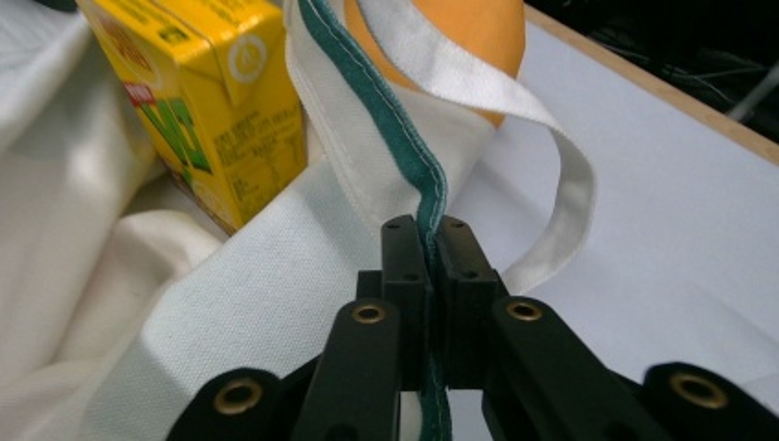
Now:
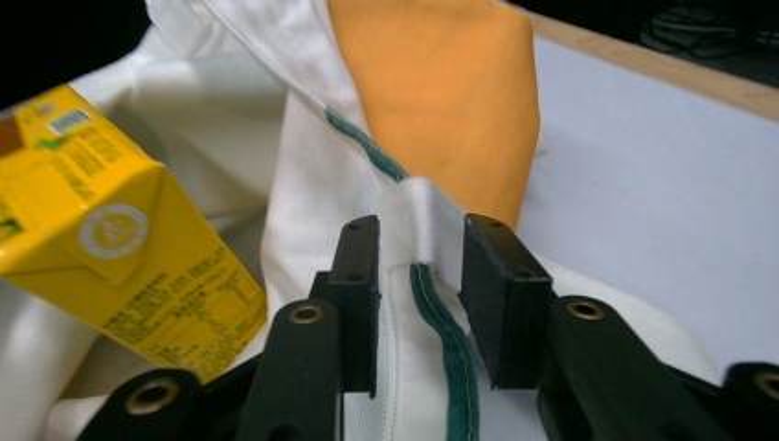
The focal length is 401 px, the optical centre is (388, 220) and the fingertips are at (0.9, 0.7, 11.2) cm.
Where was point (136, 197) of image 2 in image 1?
[267, 35]
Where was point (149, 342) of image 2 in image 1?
[233, 169]
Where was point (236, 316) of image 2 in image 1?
[287, 171]
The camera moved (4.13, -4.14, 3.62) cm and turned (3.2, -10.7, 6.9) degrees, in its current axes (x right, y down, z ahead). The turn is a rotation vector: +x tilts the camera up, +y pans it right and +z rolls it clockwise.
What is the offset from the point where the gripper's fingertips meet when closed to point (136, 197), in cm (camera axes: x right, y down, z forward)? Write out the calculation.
In image 1: (267, 35)
Lens distortion: small
Corrected for the turn = (267, 35) rotated by (-3.2, 10.7, -6.9) degrees = (328, 79)
Disparity in x = 328 - 136 = 192 px
Pixels from centre = 328 - 388 = -60 px
Depth = (focal length · move right - pixels from centre · move ahead) / disparity = (401 · 4.13 - (-60) · 3.62) / 192 = (1656.13 - (-217.2)) / 192 = 1873.33 / 192 = 9.8 cm
Right of the camera = (x - centre x) · depth / focal length = (136 - 388) · 9.8 / 401 = -6.2 cm
Down from the camera = (y - centre y) · depth / focal length = (197 - 220) · 9.8 / 401 = -0.6 cm
Offset = (right, down, depth) - fingertips = (-6.2, -0.6, 9.8) - (0.9, 0.7, 11.2) = (-7.1, -1.3, -1.4) cm
Between the fingers? no
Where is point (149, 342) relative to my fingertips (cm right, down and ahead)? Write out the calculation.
In image 1: (233, 169)
Lens distortion: small
Corrected for the turn = (233, 169) rotated by (-3.2, 10.7, -6.9) degrees = (311, 207)
Disparity in x = 311 - 149 = 162 px
Pixels from centre = 311 - 388 = -77 px
Depth = (focal length · move right - pixels from centre · move ahead) / disparity = (401 · 4.13 - (-77) · 3.62) / 162 = (1656.13 - (-278.74)) / 162 = 1934.87 / 162 = 11.9 cm
Right of the camera = (x - centre x) · depth / focal length = (149 - 388) · 11.9 / 401 = -7.1 cm
Down from the camera = (y - centre y) · depth / focal length = (342 - 220) · 11.9 / 401 = 3.6 cm
Offset = (right, down, depth) - fingertips = (-7.1, 3.6, 11.9) - (0.9, 0.7, 11.2) = (-8.0, 2.9, 0.7) cm
Between the fingers? no
